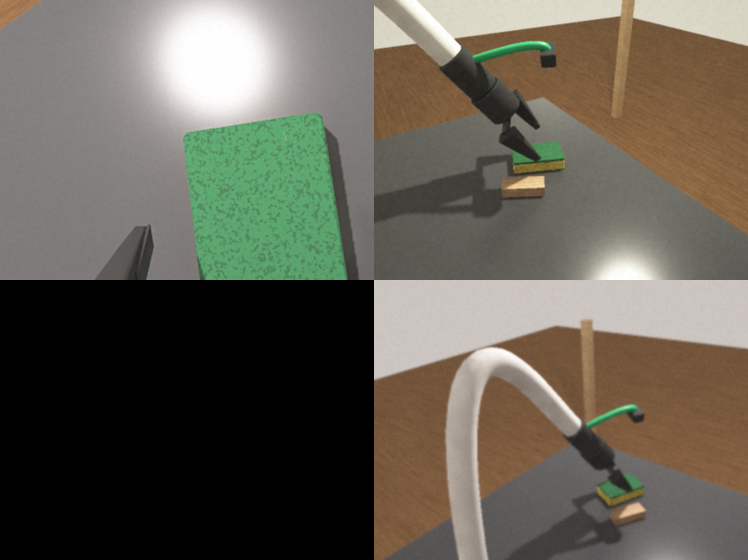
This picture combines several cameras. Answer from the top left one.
Q1. How far left or right should I steer the arm to line up with the sponge near (267,227) (centimetres)?
A1. Right 0.3 cm

